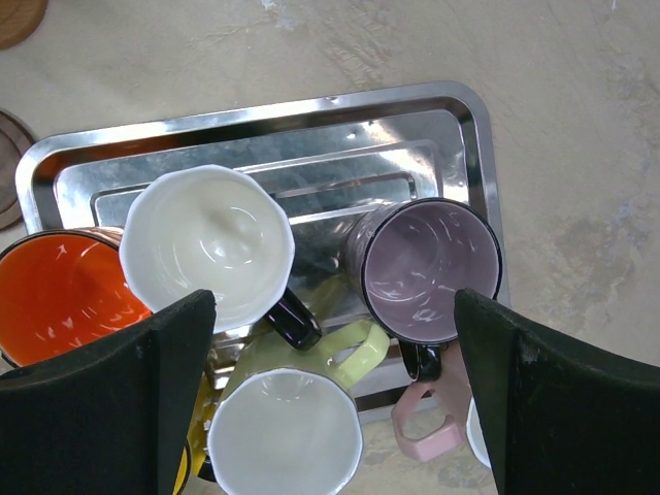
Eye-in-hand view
The range from the camera to the surface at (164, 277) is 20.9 cm.
The range from the camera to the surface at (365, 255) is 23.7 cm.
The range from the camera to the surface at (232, 410) is 21.6 cm.
The range from the camera to the surface at (97, 86) is 28.6 cm.
